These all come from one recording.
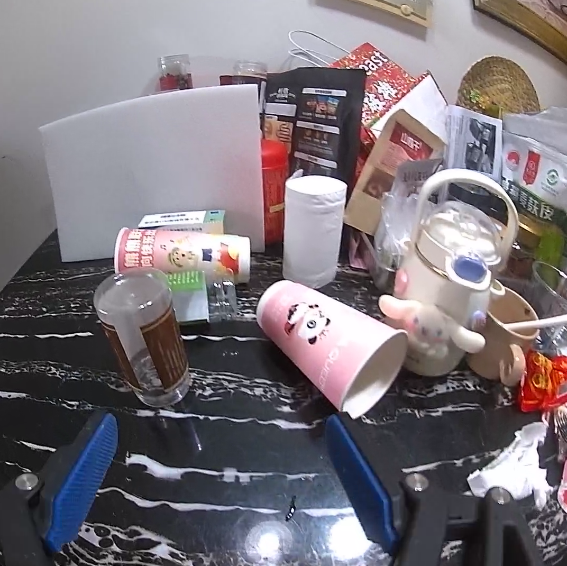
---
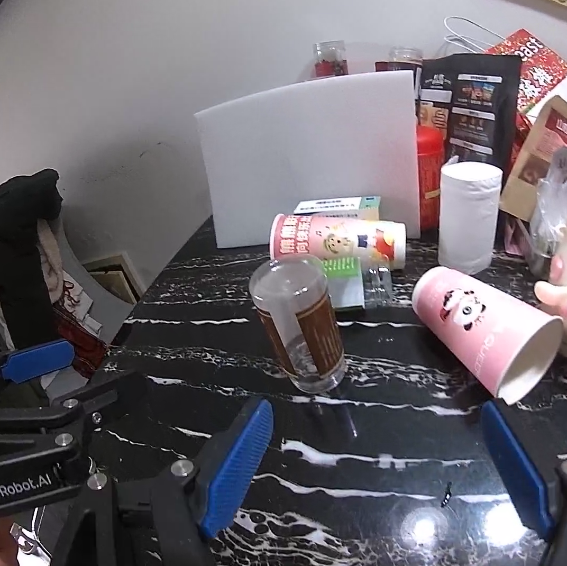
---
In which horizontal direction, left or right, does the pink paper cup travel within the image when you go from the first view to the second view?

Right

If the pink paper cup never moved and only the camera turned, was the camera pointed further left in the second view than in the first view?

Yes

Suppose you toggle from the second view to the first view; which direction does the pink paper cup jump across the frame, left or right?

Left

